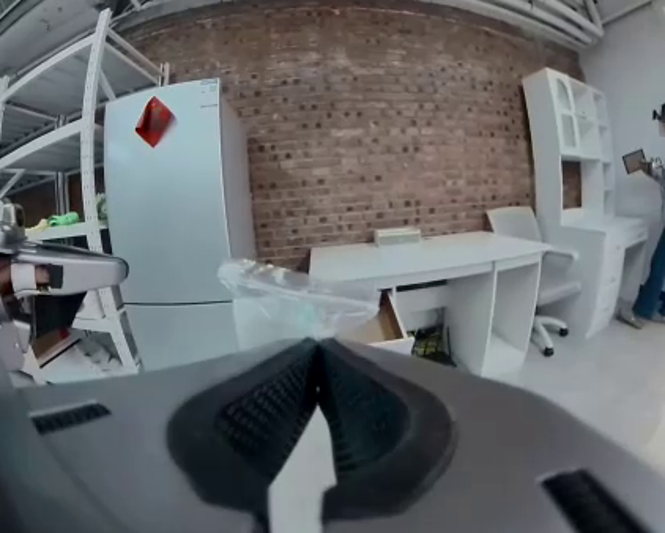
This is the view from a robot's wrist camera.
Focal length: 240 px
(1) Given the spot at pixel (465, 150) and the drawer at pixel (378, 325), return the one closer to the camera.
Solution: the drawer at pixel (378, 325)
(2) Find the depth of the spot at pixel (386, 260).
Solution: 1.08 meters
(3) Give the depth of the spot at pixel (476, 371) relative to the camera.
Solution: 1.22 meters
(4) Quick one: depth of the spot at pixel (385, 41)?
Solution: 1.15 meters
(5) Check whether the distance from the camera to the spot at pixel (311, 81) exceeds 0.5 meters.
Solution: yes
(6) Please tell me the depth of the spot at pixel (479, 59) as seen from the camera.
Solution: 1.23 meters
